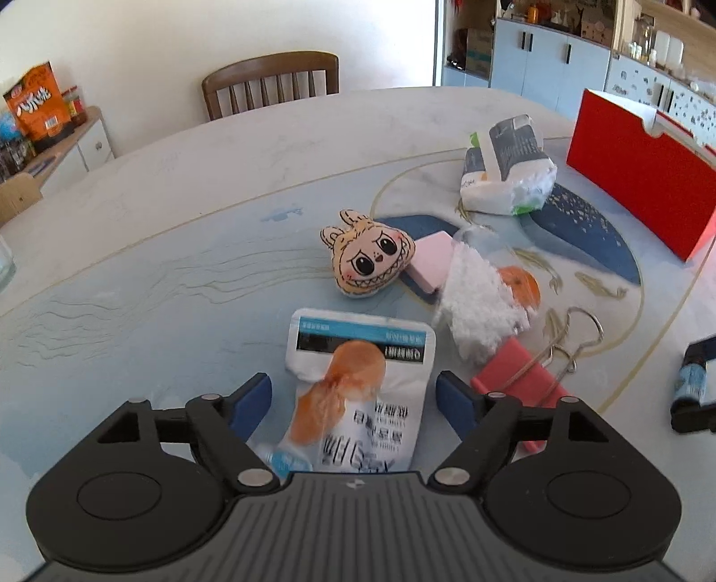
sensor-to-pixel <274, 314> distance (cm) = 20.0
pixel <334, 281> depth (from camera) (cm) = 21.7
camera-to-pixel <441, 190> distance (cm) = 29.1
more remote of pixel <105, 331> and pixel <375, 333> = pixel <105, 331>
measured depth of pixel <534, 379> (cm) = 13.9
